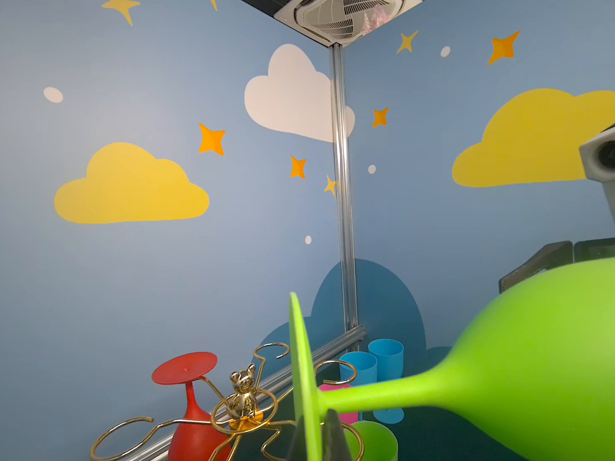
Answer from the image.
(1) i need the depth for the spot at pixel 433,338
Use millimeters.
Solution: about 782mm
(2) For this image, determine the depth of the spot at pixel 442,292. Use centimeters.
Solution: about 76cm
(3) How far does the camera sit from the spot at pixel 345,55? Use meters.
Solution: about 0.91m
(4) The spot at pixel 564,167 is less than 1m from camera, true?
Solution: yes
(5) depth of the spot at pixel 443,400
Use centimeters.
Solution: about 10cm
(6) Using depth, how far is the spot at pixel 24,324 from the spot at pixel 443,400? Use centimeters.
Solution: about 58cm
